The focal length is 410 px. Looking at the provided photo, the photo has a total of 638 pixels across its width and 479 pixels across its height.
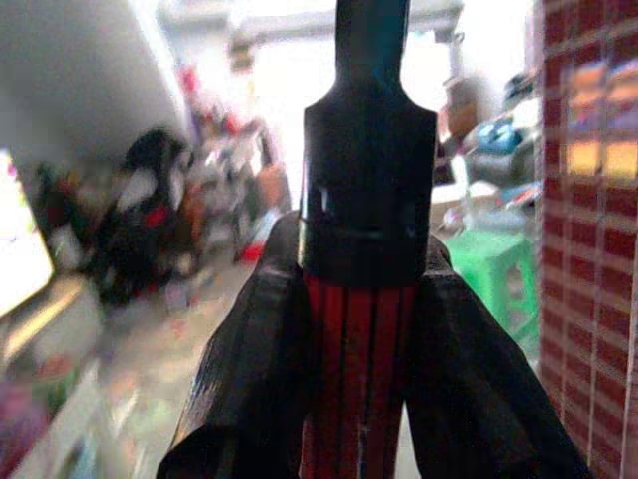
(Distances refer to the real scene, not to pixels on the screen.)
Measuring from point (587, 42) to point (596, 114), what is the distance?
0.076m

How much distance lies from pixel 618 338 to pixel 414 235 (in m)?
0.523

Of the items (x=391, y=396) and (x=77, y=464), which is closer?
(x=391, y=396)

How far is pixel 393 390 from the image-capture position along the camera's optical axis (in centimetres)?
7.4

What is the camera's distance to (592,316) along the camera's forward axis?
493mm

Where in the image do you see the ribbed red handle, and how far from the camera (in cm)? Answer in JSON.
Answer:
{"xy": [357, 368], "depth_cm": 7.1}

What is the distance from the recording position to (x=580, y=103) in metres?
0.454

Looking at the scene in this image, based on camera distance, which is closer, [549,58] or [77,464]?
[549,58]

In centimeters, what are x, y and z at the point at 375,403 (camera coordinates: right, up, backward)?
(1.0, -3.0, -7.5)

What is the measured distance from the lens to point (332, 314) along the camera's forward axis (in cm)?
6.7

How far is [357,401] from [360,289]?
0.078 feet

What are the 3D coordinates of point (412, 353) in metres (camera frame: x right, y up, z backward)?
(0.016, -0.020, -0.072)

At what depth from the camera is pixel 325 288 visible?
6.6 centimetres

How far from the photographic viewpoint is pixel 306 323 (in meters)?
0.068

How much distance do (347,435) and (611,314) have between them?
1.662 feet

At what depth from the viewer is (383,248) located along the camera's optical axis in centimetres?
6.2

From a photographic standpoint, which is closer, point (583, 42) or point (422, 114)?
point (422, 114)

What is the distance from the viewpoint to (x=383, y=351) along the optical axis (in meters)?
0.070
